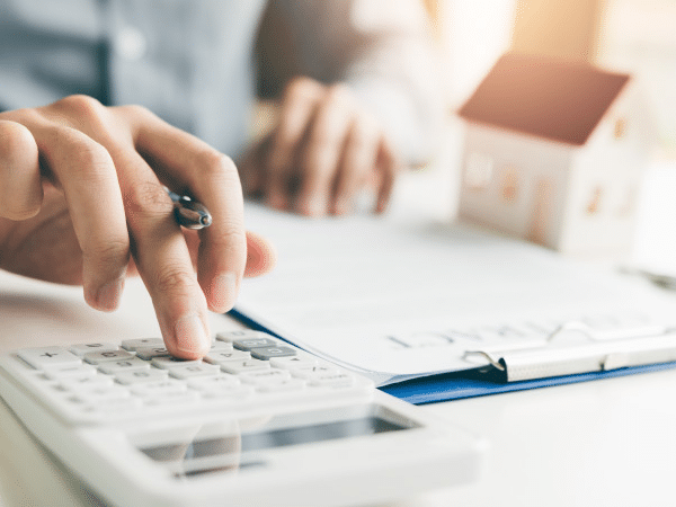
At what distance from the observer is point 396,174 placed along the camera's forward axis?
2.99ft

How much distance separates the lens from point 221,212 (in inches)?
17.7

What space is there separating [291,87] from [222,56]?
0.38 metres

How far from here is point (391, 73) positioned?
125 cm

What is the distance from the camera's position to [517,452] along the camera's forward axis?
35cm

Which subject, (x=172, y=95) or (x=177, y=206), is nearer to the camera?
(x=177, y=206)

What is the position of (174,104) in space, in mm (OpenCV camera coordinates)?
(-253, -230, 1216)

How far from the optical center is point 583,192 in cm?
75

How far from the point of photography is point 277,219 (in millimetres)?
807

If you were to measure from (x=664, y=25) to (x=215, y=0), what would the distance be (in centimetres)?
515

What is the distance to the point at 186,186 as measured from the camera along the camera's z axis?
1.61 ft

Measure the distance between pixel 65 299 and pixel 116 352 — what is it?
0.57ft

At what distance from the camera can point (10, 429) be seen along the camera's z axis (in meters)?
0.34

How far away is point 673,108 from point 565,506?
6.10 meters

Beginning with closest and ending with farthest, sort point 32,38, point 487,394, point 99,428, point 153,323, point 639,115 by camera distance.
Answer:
point 99,428 < point 487,394 < point 153,323 < point 639,115 < point 32,38

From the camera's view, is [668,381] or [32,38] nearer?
[668,381]

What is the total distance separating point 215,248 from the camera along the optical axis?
435 mm

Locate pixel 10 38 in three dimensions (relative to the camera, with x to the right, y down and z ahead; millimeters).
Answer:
(-430, -282, 1041)

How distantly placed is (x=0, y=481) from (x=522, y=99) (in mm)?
647

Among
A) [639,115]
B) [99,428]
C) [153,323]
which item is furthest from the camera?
[639,115]

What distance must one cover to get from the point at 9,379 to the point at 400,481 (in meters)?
0.19

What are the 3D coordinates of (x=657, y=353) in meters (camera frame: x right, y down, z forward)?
(0.19, 0.06, 0.47)

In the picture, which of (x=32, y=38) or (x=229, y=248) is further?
(x=32, y=38)
